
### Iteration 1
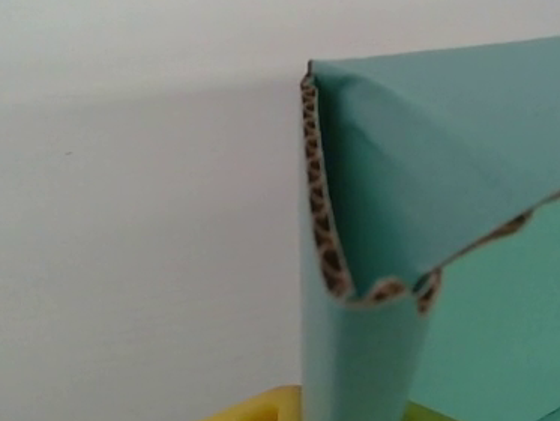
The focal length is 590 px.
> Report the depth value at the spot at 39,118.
around 28.4 cm
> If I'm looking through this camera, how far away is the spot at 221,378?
around 23.6 cm
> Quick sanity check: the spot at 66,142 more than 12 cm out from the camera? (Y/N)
Y

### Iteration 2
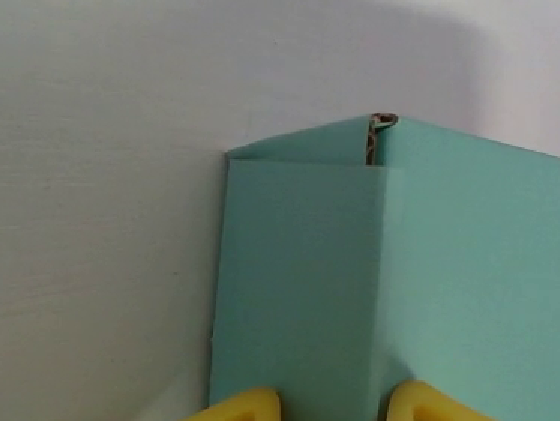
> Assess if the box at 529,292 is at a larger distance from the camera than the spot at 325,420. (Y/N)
Y
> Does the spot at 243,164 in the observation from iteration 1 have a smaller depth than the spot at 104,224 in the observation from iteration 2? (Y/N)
N
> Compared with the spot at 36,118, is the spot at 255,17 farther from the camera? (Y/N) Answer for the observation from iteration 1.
Y

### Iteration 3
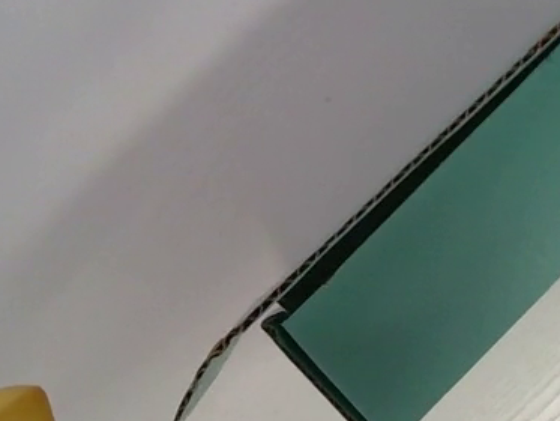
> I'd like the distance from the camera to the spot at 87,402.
around 25.5 cm

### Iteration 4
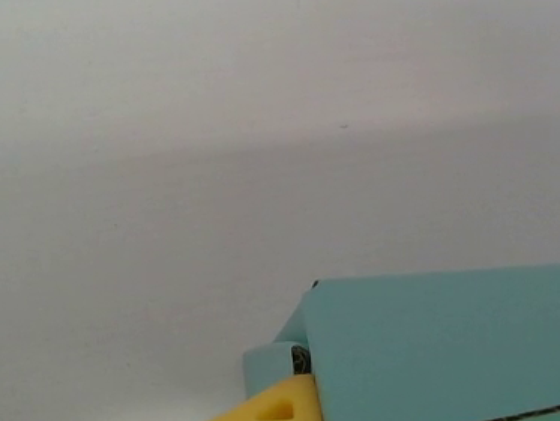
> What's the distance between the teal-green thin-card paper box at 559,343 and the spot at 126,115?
around 15.5 cm
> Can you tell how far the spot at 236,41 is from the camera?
around 20.7 cm
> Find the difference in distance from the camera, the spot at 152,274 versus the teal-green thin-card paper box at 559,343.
around 10.9 cm
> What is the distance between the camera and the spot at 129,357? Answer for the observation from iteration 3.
around 25.4 cm

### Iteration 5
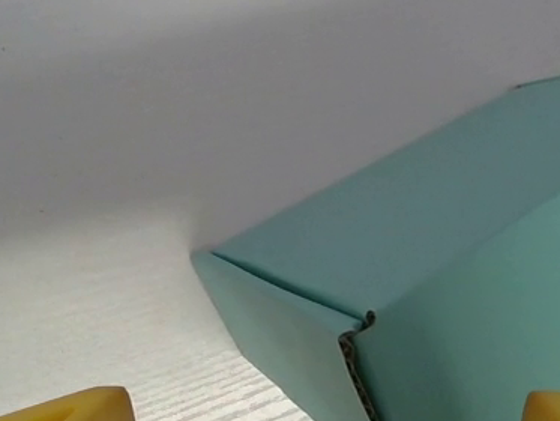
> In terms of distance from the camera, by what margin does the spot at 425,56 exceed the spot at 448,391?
around 11.1 cm
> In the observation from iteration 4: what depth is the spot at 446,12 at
around 22.2 cm
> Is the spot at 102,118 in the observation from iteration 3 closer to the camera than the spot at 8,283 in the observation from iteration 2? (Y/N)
N
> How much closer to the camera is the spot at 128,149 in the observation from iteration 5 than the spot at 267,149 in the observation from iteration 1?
11.0 cm
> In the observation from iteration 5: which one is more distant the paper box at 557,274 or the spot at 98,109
the spot at 98,109
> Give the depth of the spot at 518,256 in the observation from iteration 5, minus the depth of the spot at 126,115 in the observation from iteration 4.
-9.2 cm
